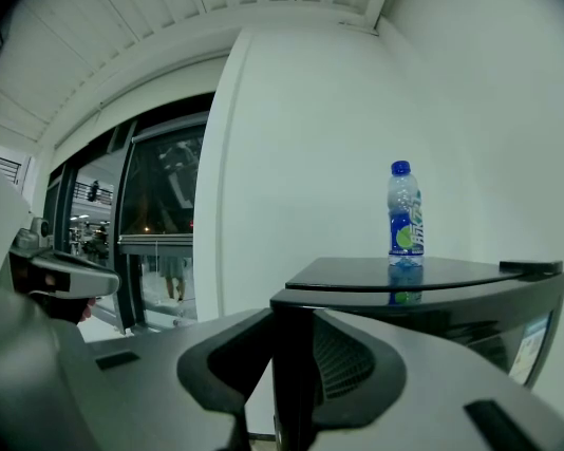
What is the true 3D distance from point (231, 223) to point (442, 255)? I need it in metres. Roughly is fine. Answer in JSON.
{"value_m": 0.82}
How far away does point (174, 198) sit from the point where this was shot? I need it in metres. Roughly is fine. Answer in JSON.
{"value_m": 0.92}
Compute the depth of point (231, 223) in camera coordinates. I need it in metres. Roughly is fine. Answer in JSON.
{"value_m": 0.56}
0.28 m: is point (434, 251) farther than that from the camera? Answer in JSON.
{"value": true}
the depth at point (274, 222)? I need it in metres. Roughly is fine. Answer in JSON.
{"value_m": 0.54}
